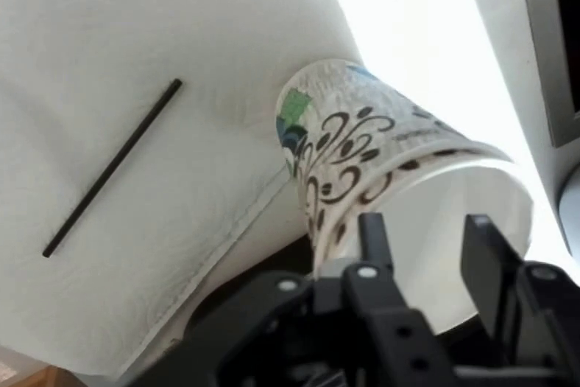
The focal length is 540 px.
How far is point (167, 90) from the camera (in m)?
0.264
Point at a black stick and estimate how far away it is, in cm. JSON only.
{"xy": [176, 83], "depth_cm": 26.4}
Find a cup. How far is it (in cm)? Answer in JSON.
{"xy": [378, 158], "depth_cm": 17.5}
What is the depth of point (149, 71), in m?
0.258
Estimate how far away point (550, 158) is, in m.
0.357
